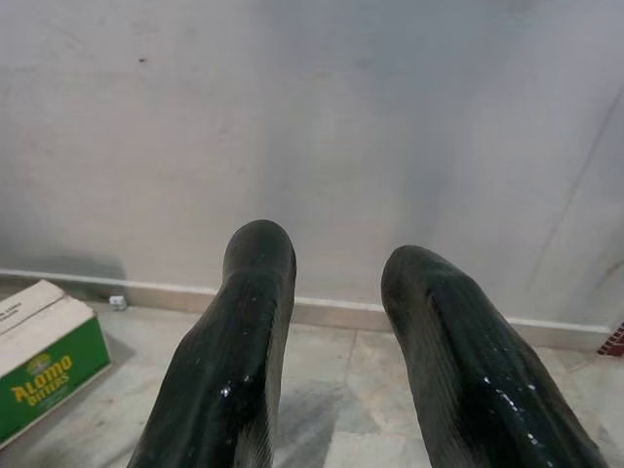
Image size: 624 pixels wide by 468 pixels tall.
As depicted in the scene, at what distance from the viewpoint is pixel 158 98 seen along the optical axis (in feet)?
2.618

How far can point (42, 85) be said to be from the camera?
31.46 inches

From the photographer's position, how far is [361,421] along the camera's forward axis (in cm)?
87.9

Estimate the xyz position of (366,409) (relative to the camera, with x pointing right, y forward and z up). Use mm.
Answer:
(115, 903, -401)

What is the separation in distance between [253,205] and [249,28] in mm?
357

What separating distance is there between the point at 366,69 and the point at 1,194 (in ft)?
2.869

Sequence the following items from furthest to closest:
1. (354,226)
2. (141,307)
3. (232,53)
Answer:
(141,307) > (354,226) > (232,53)

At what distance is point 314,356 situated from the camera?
1006mm

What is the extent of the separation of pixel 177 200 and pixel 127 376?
0.437 metres

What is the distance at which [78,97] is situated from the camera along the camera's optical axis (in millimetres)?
805

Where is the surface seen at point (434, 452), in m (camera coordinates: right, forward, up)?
(0.022, 0.072, -0.040)

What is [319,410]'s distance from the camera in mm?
893

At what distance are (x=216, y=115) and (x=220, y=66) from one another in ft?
0.306

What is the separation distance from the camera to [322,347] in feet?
3.379

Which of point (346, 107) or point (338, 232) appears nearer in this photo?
point (346, 107)

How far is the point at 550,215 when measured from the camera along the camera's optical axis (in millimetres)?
864

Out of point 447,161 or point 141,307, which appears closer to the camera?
point 447,161

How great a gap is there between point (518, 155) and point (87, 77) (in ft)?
2.896

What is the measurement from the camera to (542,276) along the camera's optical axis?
0.960 meters

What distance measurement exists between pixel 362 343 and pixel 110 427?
61.1 cm

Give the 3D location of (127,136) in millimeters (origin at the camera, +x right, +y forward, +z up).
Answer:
(-397, 831, 207)

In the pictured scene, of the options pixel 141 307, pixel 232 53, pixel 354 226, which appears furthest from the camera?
pixel 141 307
